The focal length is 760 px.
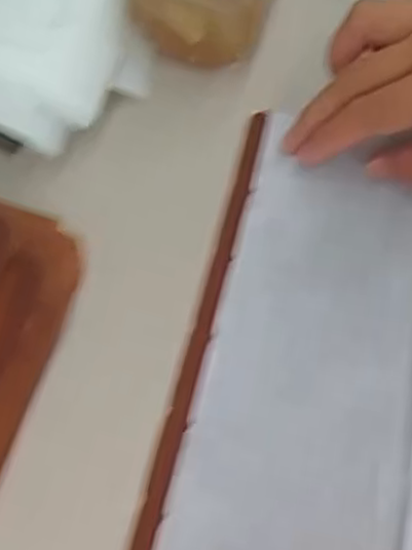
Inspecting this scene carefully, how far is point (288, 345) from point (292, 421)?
0.031 meters

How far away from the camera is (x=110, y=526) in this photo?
319 millimetres

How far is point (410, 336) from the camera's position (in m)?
0.318

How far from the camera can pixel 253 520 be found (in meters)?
0.303

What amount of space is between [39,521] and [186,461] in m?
0.062

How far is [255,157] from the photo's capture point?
36.5cm

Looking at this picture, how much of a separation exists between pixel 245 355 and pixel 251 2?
164mm

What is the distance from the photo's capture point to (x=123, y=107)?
1.212 feet

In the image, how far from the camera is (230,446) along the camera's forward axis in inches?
12.45

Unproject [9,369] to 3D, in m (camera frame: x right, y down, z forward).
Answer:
(-0.080, 0.038, 0.322)

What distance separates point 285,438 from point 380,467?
3.8cm

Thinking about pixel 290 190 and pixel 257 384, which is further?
pixel 290 190

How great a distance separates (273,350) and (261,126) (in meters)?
0.114

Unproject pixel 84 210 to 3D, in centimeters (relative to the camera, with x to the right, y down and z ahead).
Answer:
(-5.7, -3.1, 36.0)

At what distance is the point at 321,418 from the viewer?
0.314 metres

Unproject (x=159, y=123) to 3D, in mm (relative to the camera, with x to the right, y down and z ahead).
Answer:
(-23, -75, 371)

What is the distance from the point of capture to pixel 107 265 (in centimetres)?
35.4

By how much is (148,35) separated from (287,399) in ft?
0.610

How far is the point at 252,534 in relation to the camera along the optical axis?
0.301m
